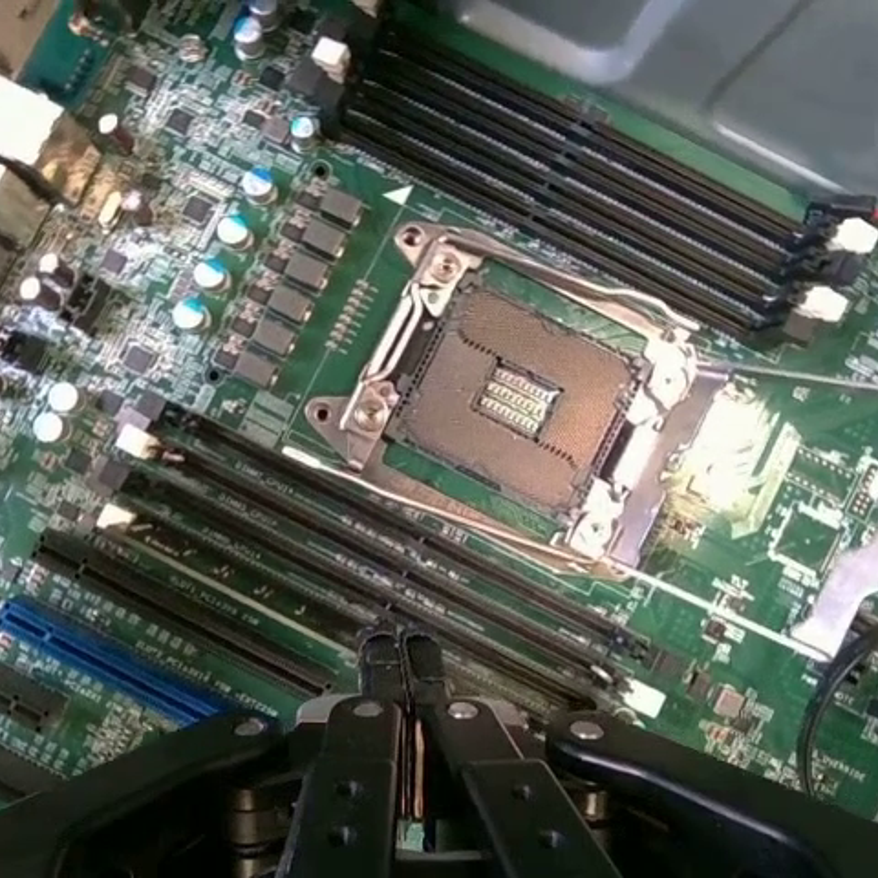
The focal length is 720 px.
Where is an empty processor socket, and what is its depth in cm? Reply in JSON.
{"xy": [524, 394], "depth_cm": 20.4}
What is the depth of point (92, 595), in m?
0.20
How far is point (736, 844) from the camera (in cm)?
8.3
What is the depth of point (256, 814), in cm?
9.7
